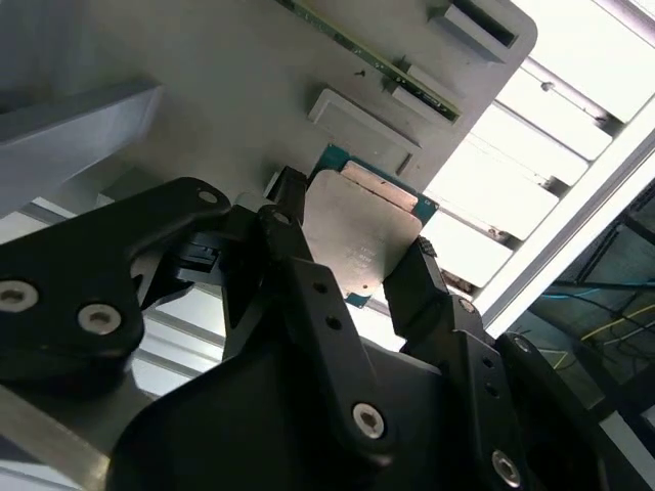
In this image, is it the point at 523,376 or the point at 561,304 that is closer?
the point at 523,376

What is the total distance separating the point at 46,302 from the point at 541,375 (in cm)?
11.0

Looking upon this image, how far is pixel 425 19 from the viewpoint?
0.601 ft

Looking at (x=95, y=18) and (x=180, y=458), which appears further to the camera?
(x=95, y=18)

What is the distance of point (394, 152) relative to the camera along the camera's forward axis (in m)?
0.20

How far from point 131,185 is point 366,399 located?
0.19 metres

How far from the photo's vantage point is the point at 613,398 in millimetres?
1138

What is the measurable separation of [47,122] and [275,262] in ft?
0.29

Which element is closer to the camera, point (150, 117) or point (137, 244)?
point (137, 244)

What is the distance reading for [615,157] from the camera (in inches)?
8.63

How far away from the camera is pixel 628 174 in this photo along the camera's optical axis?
223 mm

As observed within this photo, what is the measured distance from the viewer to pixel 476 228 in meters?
0.24

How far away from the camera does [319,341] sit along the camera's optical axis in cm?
7.4

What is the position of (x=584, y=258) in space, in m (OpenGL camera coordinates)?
(0.756, -0.046, -1.173)

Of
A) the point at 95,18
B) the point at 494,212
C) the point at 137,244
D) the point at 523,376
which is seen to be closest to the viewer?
the point at 137,244

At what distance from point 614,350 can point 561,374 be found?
7.31 inches

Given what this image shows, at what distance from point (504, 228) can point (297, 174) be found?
0.15 meters

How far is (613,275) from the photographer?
1209mm

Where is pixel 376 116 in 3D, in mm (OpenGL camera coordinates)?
(25, 63, -202)

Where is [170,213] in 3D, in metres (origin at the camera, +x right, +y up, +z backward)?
(-0.037, 0.007, -0.095)

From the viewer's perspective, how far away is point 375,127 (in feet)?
0.64

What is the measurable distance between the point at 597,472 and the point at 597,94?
0.19m

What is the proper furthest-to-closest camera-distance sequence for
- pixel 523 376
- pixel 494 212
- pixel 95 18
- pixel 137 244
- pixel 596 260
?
1. pixel 596 260
2. pixel 494 212
3. pixel 95 18
4. pixel 523 376
5. pixel 137 244
